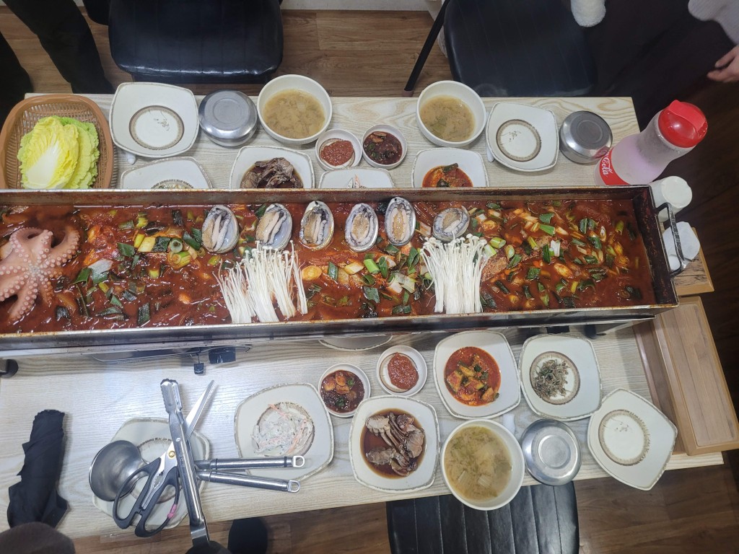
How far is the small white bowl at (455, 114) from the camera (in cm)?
107.5
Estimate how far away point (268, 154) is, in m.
0.987
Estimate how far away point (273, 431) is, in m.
0.865
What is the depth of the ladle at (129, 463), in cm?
82.1
